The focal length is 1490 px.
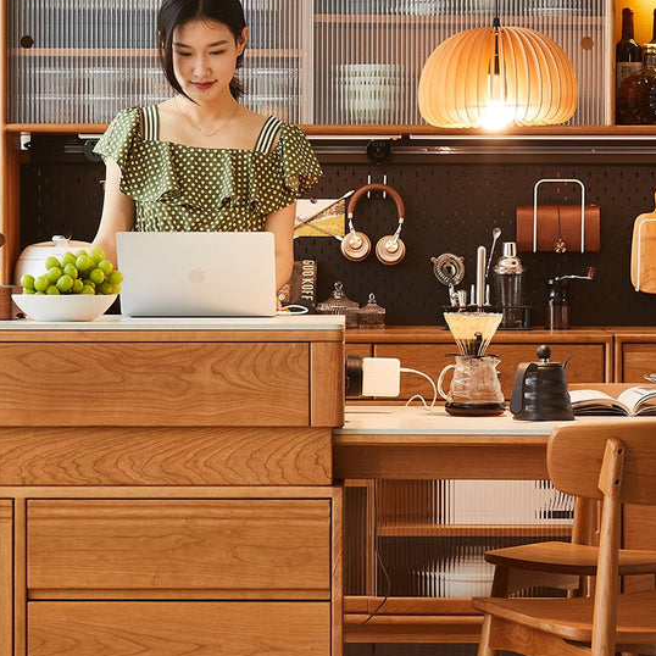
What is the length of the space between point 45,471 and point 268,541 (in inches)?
17.7

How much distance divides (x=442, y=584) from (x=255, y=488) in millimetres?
1643

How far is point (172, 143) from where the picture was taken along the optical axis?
3551 millimetres

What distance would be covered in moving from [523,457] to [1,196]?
2378 millimetres

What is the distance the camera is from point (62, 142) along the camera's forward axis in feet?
16.3

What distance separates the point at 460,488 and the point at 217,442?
5.10 ft

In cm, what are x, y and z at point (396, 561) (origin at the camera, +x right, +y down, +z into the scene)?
(20, 68, 432)

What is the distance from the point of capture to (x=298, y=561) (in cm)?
285

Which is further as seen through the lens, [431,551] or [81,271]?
[431,551]

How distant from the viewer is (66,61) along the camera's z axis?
15.4 feet

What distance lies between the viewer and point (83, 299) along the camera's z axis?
2915 mm

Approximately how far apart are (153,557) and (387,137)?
2305mm

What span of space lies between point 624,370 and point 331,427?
189cm

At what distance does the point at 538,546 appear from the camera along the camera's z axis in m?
3.53

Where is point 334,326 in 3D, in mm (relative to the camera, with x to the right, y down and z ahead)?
(13, -3, 2858)

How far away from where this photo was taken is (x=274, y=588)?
2849 mm

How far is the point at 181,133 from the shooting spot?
3.58 meters

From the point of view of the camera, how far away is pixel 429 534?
14.0ft

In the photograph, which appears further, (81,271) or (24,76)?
(24,76)

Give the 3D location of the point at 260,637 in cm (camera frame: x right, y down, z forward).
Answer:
(-13, 59, 285)

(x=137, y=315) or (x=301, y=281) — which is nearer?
(x=137, y=315)
